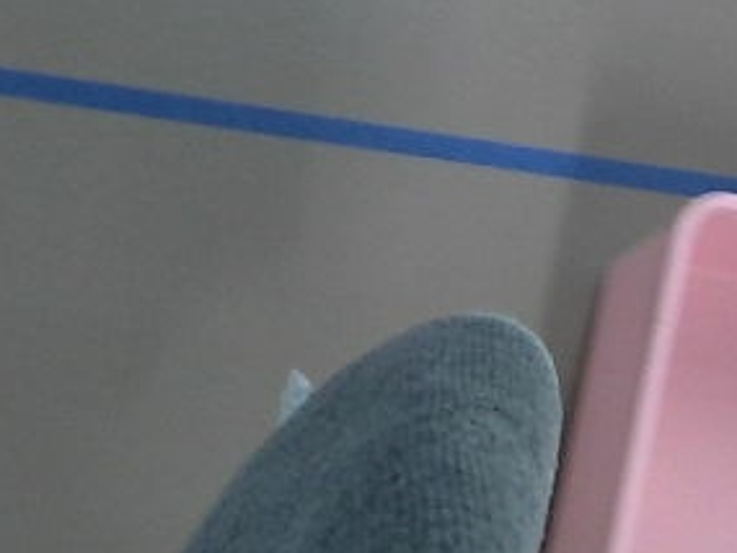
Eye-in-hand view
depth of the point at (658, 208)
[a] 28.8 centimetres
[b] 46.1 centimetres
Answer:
[b]
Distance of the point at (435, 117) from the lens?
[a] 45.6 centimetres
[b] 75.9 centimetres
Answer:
[a]
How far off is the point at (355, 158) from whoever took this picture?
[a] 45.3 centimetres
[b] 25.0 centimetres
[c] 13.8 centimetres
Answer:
[a]
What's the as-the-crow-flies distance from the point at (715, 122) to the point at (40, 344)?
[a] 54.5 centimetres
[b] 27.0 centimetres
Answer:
[b]
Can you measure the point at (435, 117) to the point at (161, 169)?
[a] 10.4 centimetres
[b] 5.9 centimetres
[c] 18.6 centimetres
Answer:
[a]
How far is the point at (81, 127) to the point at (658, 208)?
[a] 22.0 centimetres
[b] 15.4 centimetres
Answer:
[a]
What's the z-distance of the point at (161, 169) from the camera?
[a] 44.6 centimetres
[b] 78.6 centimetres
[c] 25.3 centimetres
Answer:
[a]
